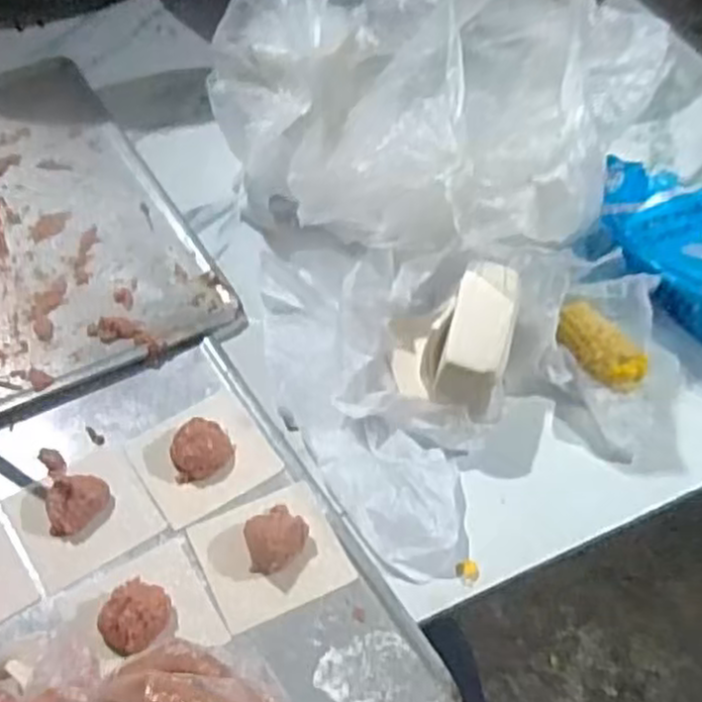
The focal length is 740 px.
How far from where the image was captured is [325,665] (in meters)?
0.42

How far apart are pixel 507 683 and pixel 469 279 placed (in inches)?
32.52

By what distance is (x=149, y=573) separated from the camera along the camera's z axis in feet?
1.40

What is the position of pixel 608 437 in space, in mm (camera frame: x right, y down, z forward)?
(162, 64, 553)

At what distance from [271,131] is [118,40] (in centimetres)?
25.1

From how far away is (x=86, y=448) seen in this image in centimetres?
46.7

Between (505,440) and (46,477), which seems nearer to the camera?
(46,477)

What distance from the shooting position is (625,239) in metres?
0.64

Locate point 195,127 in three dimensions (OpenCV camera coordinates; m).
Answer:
(-0.141, -0.188, 0.667)

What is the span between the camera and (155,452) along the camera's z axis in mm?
477

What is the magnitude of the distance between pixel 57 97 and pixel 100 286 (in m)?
0.21

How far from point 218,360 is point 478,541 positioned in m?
0.21

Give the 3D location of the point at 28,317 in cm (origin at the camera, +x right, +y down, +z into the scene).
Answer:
(-23.6, -2.6, 51.5)

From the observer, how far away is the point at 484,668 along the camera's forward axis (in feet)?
3.71

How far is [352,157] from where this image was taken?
573mm

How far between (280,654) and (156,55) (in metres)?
0.55

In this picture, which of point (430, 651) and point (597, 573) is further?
point (597, 573)

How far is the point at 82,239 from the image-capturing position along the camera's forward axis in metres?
0.57

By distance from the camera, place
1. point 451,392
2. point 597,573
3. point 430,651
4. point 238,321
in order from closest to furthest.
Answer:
1. point 430,651
2. point 451,392
3. point 238,321
4. point 597,573

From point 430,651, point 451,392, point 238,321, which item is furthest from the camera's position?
point 238,321

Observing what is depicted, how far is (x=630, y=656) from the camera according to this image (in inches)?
47.21

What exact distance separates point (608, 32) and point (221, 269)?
0.891 feet

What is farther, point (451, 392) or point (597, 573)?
point (597, 573)
